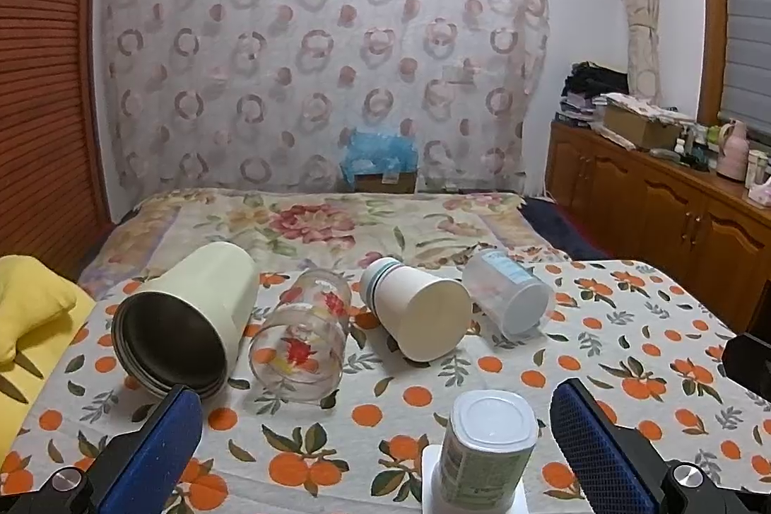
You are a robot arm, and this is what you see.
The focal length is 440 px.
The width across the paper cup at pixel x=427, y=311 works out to 61 mm.
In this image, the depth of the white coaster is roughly 218 mm.
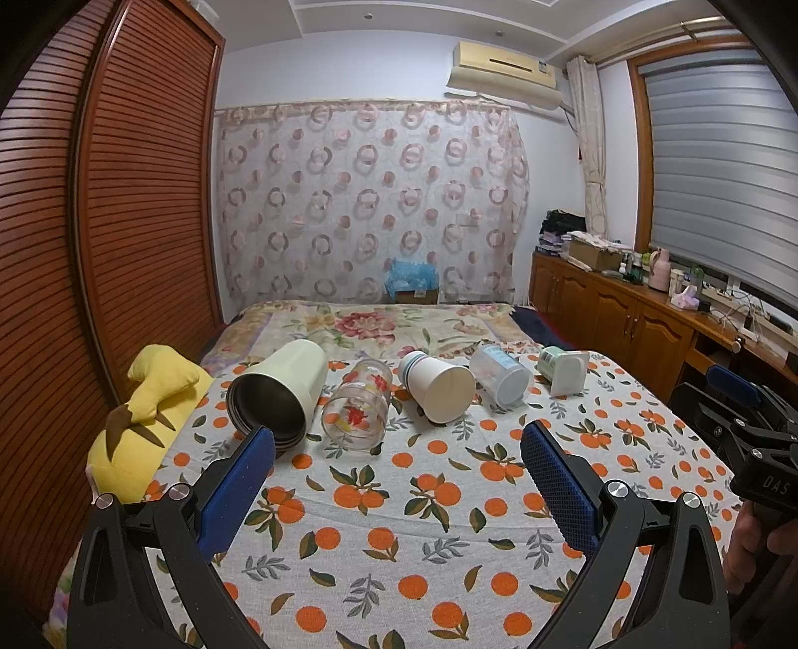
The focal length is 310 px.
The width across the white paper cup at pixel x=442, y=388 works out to 62 mm.
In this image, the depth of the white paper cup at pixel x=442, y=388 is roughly 327 mm.
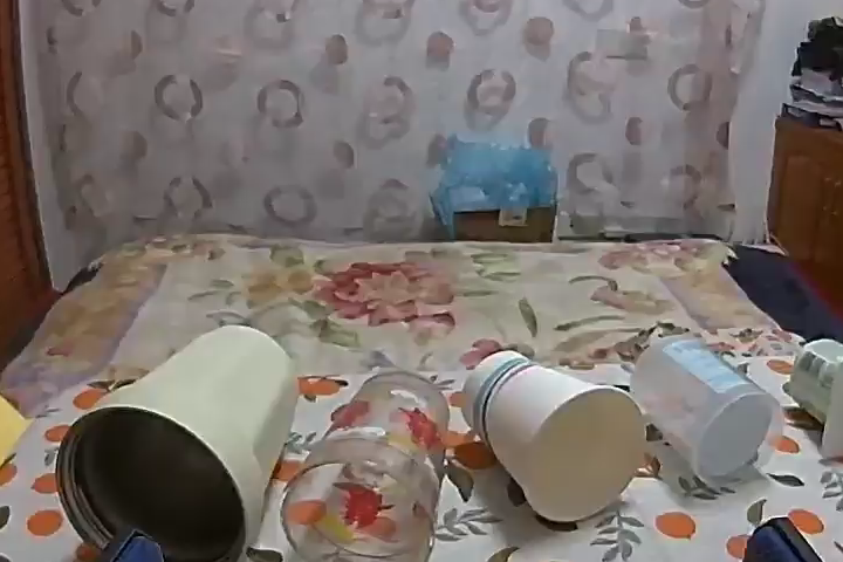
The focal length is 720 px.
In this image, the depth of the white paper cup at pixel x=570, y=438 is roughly 325 mm.
